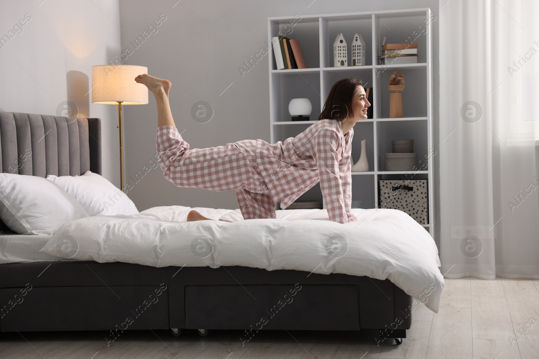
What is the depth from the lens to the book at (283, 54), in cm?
355.3
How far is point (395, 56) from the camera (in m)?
3.443
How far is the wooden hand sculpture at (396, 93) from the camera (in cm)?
351.8
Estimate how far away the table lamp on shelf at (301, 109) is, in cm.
359.2
